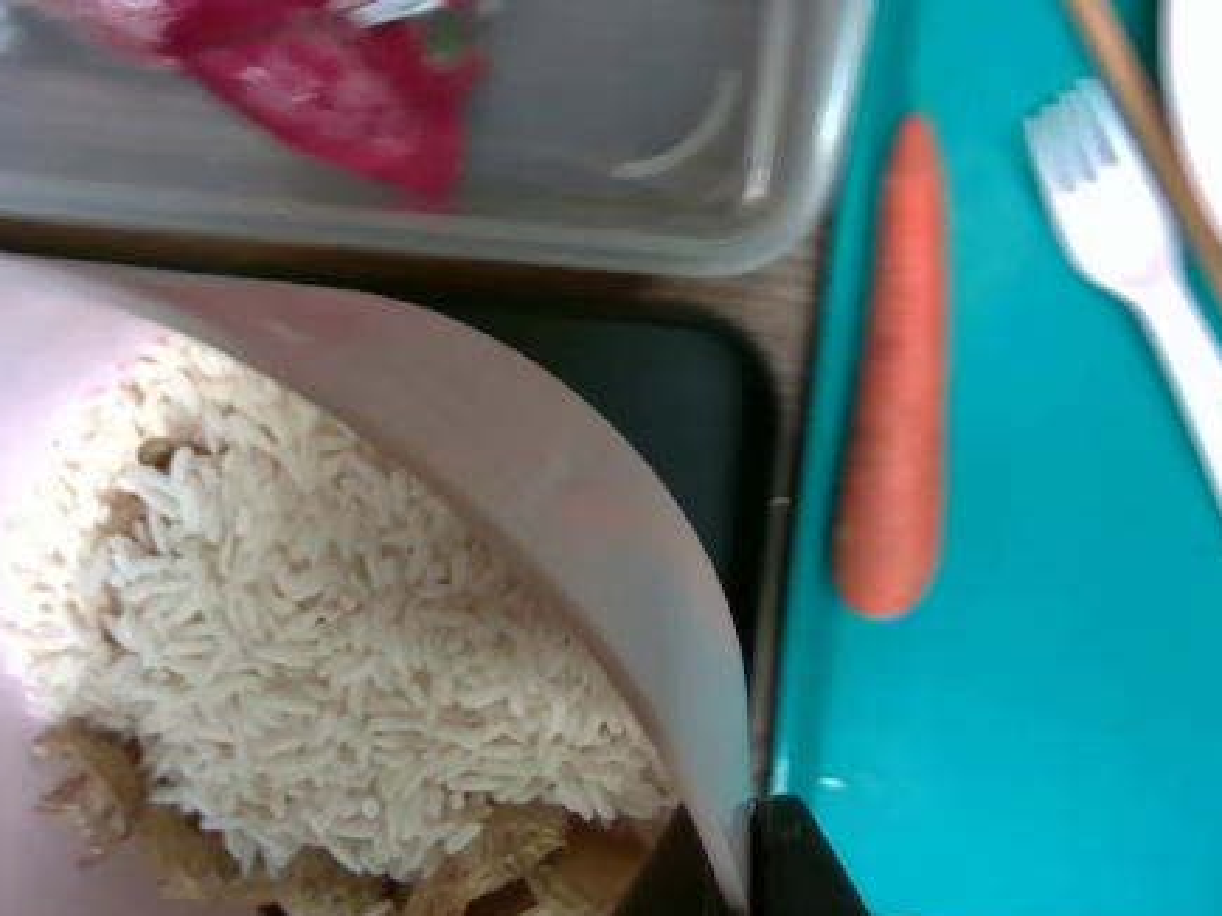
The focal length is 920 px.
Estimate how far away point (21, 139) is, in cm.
23.6
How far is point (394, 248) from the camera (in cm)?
24.3
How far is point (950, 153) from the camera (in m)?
0.235
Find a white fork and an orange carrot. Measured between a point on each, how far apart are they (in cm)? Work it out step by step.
White fork: at (1108, 206), depth ≈ 23.3 cm
Orange carrot: at (889, 515), depth ≈ 23.8 cm
Difference across the image ≈ 9.7 cm
Depth difference = 23.8 - 23.3 = 0.5 cm
Straight-line distance = √(difference across the image² + depth difference²) = √(9.7² + 0.5²) = 9.7 cm
